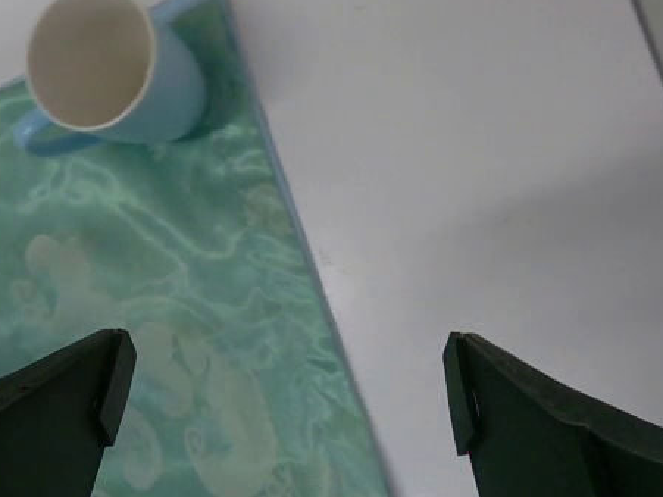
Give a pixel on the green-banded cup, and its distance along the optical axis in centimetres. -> No green-banded cup in view, so I can't say.
Where in the image do you see the blue cup, and how far from the camera (in centimetres)? -> <105, 69>, 38 cm
